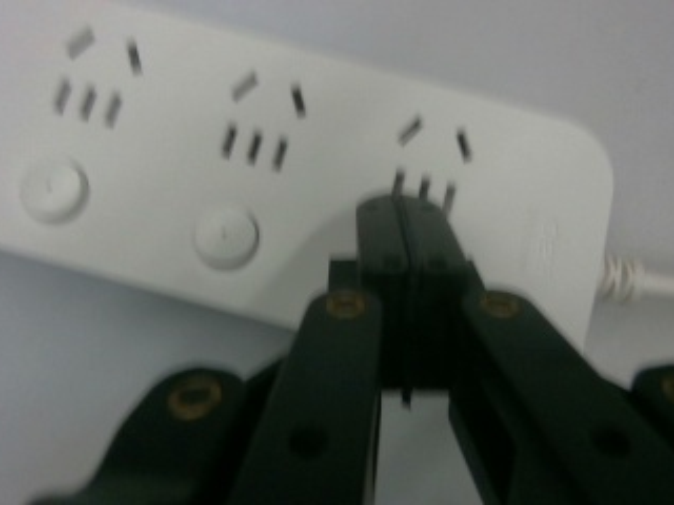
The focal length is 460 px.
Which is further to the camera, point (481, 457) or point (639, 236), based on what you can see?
point (639, 236)

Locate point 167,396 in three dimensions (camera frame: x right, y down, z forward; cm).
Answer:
(-2.2, 1.9, 6.2)

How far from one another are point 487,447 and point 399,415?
65mm

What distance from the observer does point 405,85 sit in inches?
4.58

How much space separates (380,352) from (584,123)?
0.400ft

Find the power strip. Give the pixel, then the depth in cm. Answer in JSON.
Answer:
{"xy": [266, 158], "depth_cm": 11.4}

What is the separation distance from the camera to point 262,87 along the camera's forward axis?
11.7 cm

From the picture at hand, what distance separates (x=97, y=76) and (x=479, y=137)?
9.7cm

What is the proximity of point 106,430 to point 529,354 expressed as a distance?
12.3cm

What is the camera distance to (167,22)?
12.0cm

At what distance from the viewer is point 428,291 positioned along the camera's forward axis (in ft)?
0.268

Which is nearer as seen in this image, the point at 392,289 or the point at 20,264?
the point at 392,289

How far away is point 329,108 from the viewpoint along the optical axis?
11.6 cm

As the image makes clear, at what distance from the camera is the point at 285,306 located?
0.109m

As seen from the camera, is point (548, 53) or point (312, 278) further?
point (548, 53)

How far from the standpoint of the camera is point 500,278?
0.108 metres

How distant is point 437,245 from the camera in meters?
0.086

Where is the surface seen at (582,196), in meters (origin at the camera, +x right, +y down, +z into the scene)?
(0.062, -0.014, 0.111)
